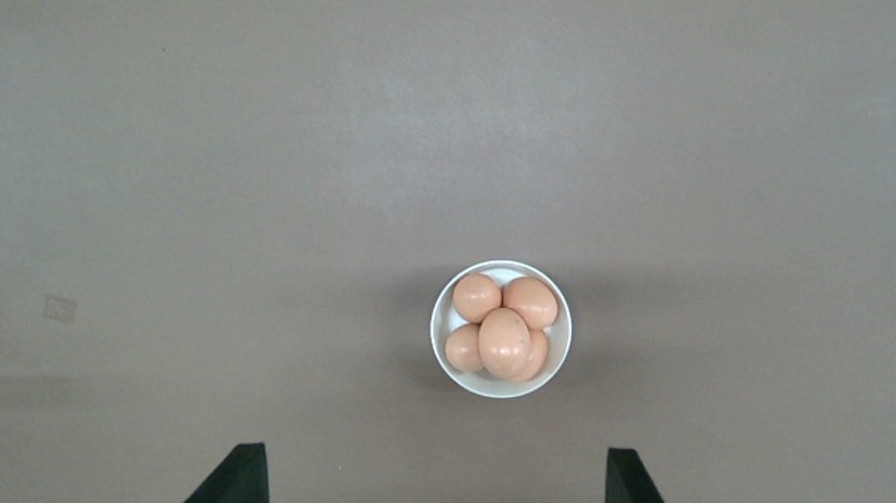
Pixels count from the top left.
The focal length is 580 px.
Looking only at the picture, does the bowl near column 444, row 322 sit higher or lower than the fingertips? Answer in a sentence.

In the picture, the bowl near column 444, row 322 appears higher than the fingertips.

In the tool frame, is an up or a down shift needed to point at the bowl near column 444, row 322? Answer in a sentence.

Move down.

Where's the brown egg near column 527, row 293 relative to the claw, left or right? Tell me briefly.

Easy: right.

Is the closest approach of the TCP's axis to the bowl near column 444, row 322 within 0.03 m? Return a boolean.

False

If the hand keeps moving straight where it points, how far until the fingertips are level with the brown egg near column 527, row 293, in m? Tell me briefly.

Looks like 0.327 m.

